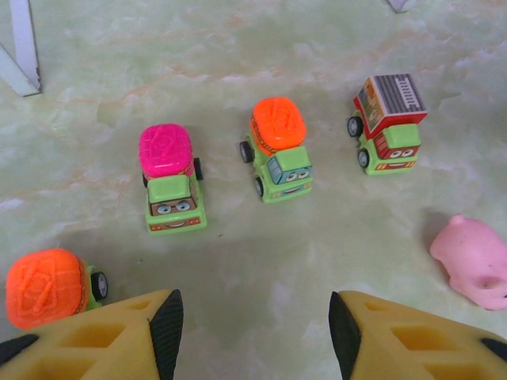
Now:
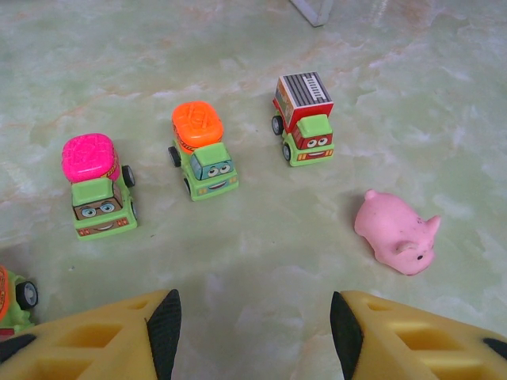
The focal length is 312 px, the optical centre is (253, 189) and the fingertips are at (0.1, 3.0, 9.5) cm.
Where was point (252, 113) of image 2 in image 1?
[326, 109]
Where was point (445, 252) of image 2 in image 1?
out of view
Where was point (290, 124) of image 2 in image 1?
[374, 130]
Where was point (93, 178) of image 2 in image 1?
[170, 175]
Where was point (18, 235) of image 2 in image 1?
[87, 220]
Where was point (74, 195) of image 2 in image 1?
[151, 191]
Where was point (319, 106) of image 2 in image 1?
[412, 115]
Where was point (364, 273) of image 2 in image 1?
[435, 299]
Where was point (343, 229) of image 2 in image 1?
[416, 248]
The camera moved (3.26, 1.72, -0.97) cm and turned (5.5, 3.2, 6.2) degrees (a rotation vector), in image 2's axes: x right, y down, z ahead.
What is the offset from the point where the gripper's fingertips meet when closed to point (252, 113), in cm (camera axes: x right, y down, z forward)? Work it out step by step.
Same point in image 1: (326, 109)
Lens distortion: small
With the camera's turn undone = (326, 109) rotated by (-5.5, -3.2, -6.2) degrees = (299, 135)
Shift in x = 299 - 252 = 47 px
Pixels from centre = 299 - 253 = 46 px
Depth = (focal length * move right - pixels from centre * move ahead) / shift = (312 * 3.26 - 46 * (-0.97)) / 47 = (1017.12 - (-44.62)) / 47 = 1061.74 / 47 = 22.6 cm
Right of the camera = (x - centre x) * depth / focal length = (252 - 253) * 22.6 / 312 = -0.1 cm
Down from the camera = (y - centre y) * depth / focal length = (113 - 189) * 22.6 / 312 = -5.5 cm
Offset = (right, down, depth) - fingertips = (-0.1, -5.5, 22.6) - (0.1, 3.0, 9.5) = (-0.2, -8.5, 13.1) cm
Would the fingertips close on that exact spot? no
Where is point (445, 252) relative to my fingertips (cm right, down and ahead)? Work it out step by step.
Same point in image 1: out of view, so can't triangulate
Estimated depth ≈ 18.4 cm
Right of the camera ≈ 11.5 cm
Down from the camera ≈ 3.7 cm
Offset = (right, down, depth) - fingertips = (11.5, 3.7, 18.4) - (0.1, 3.0, 9.5) = (11.4, 0.7, 8.9) cm
Would the fingertips close on that exact spot? no
